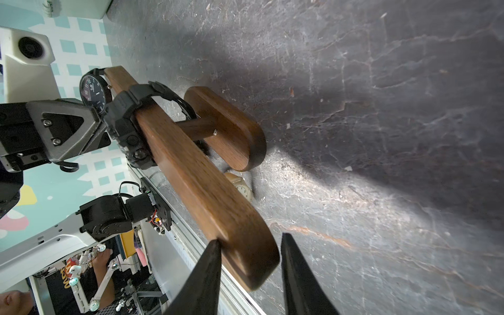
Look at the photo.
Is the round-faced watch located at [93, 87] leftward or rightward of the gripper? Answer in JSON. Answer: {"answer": "left"}
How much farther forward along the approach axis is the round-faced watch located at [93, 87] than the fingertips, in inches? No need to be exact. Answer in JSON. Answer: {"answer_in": 5}
